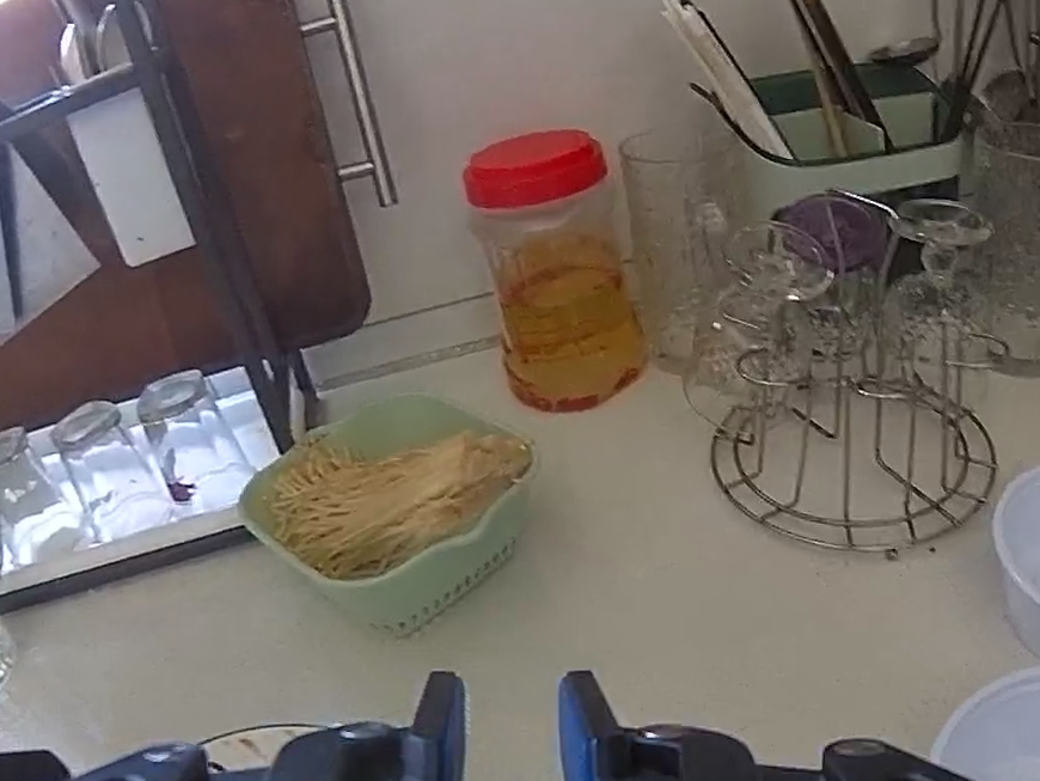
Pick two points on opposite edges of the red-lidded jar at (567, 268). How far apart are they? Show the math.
True size ≈ 9.0 cm
Opposite edges: (494, 285), (628, 255)
Size in the image = sqrt((628 - 494)^2 + (285 - 255)^2) = 137 px
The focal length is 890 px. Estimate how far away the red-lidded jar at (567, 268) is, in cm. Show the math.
Depth = focal length * true size / size in the image = 890 * 9.0 / 137 = 58.5 cm
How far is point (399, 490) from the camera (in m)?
0.426
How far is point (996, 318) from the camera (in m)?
0.506
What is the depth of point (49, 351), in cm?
53.5
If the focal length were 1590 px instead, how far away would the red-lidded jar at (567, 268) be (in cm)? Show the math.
Depth = focal length * true size / size in the image = 1590 * 9.0 / 137 = 104.5 cm
